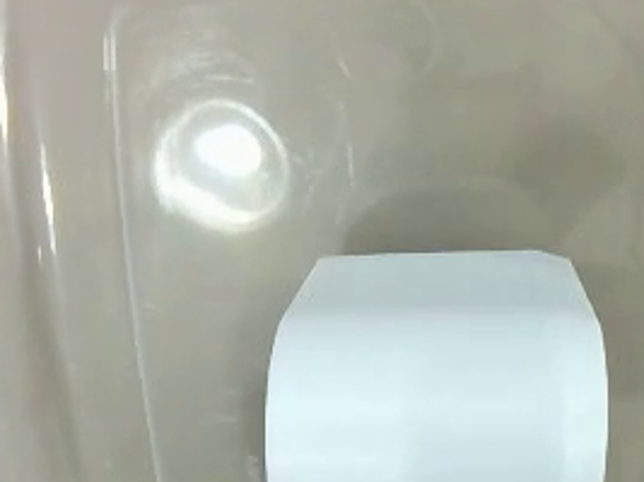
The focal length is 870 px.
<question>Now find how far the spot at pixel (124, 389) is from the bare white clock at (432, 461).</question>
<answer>It's about 4.5in.</answer>
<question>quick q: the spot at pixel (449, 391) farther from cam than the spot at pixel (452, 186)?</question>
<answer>No.</answer>
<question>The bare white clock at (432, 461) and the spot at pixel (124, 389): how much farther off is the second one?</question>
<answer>The spot at pixel (124, 389) is farther by 3.8in.</answer>
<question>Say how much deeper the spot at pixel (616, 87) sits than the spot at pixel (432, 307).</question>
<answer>Just about 2.1in.</answer>
